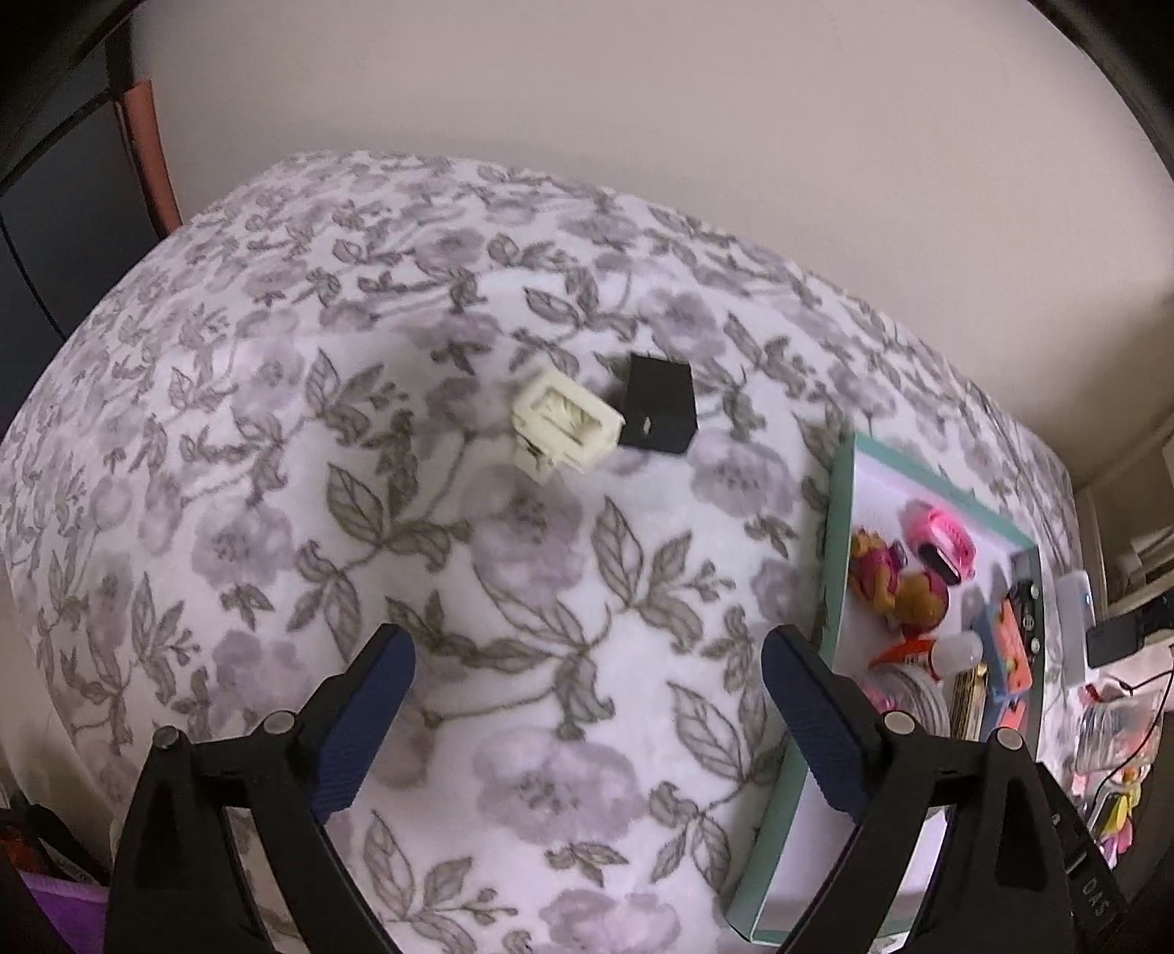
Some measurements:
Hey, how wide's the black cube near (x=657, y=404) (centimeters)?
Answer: Around 4.4 cm, I'd say.
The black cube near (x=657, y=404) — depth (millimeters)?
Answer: It's 238 mm away.
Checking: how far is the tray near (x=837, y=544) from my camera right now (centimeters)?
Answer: I'd estimate 22.3 cm.
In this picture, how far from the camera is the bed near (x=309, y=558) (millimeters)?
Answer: Roughly 205 mm.
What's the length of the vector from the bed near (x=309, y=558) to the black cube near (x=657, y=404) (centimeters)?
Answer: About 20.5 cm, straight-line.
